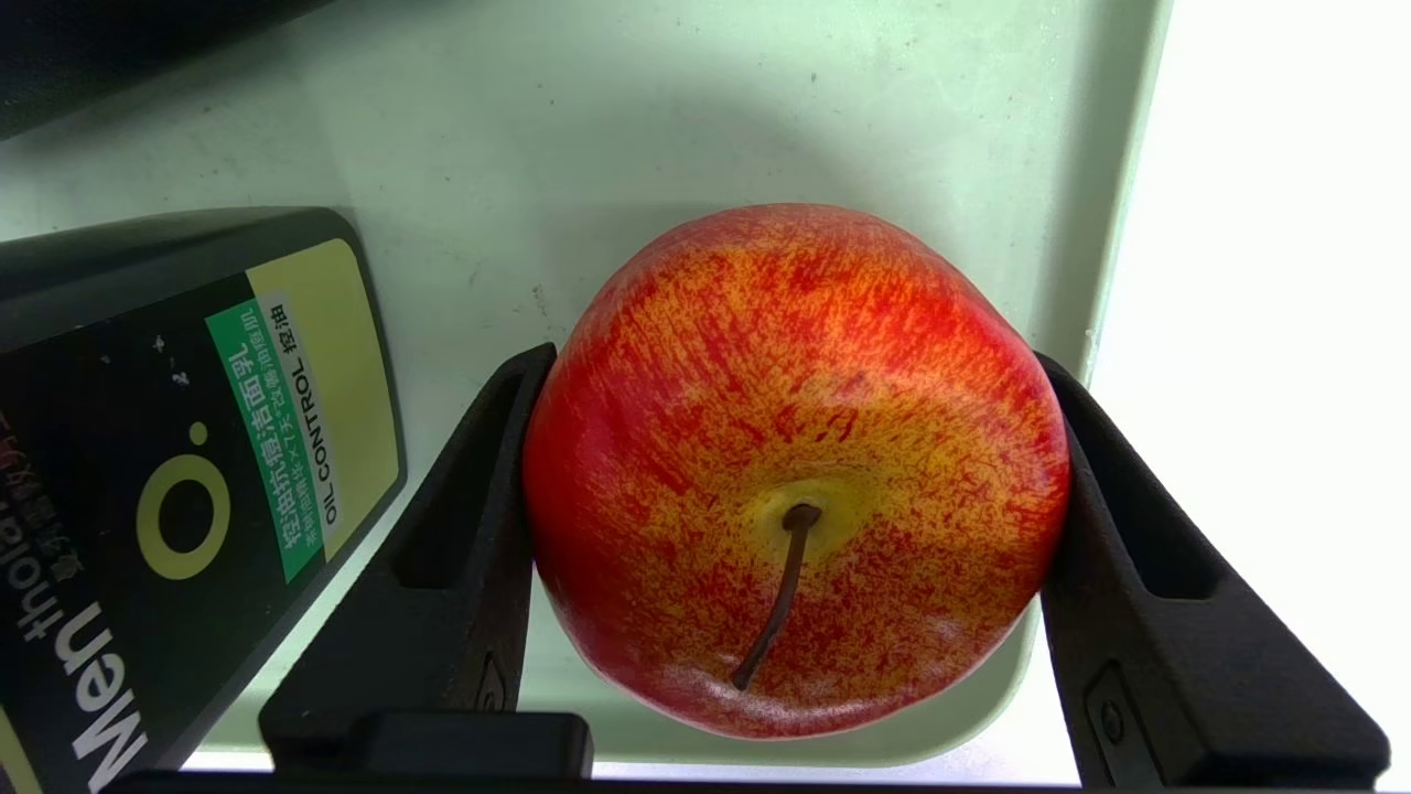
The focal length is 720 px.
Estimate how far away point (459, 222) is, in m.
0.14
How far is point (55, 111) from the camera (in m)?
0.12
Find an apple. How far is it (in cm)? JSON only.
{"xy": [796, 444], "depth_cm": 7.8}
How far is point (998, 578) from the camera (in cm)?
8.7
